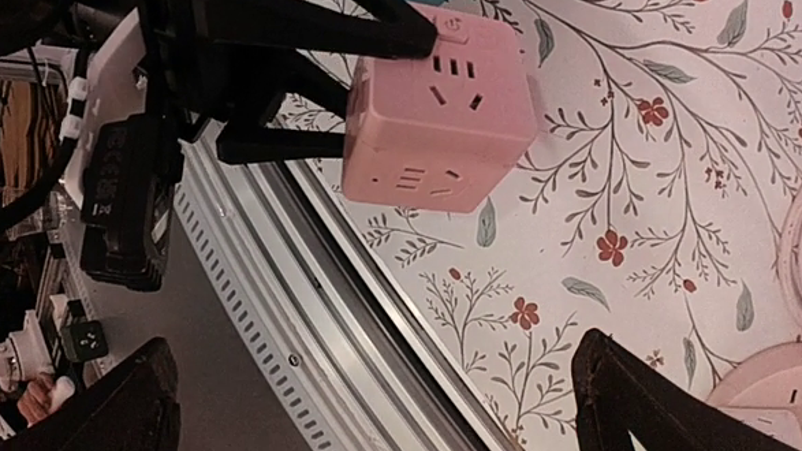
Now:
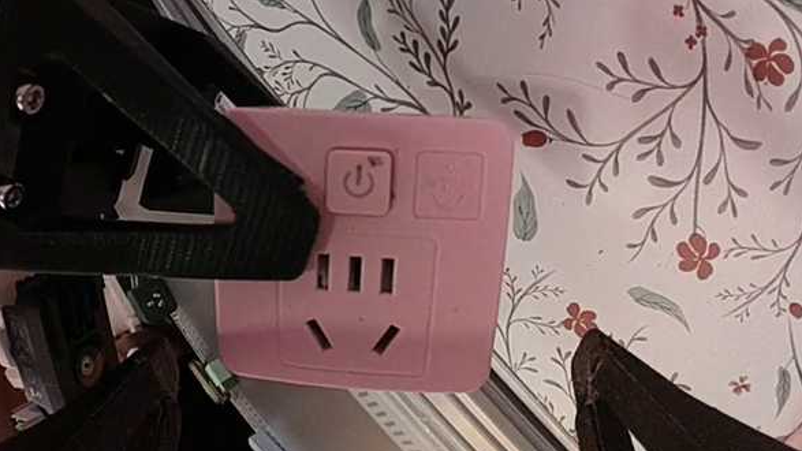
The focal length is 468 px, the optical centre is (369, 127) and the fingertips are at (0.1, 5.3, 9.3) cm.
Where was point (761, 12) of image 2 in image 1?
[648, 82]
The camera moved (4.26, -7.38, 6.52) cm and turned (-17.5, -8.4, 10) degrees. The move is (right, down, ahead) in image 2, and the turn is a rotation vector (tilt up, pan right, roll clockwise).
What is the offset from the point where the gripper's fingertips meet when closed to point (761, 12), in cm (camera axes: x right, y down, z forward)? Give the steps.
In image 1: (648, 82)
Lens distortion: noticeable, but triangulation still works here
Corrected for the turn = (648, 82) rotated by (17.5, 8.4, -10) degrees = (759, -154)
Shift in y = -154 - 12 = -166 px
Pixels from centre = -154 - 127 = -281 px
Depth = (focal length * move down - pixels from centre * move ahead) / shift = (468 * (-7.38) - (-281) * 6.52) / (-166) = (-3453.84 - (-1832.12)) / (-166) = -1621.72 / (-166) = 9.8 cm
Right of the camera ≈ 11.2 cm
Down from the camera ≈ -3.3 cm
Offset = (right, down, depth) - fingertips = (11.2, -3.3, 9.8) - (0.1, 5.3, 9.3) = (11.1, -8.6, 0.5) cm
Between the fingers? no
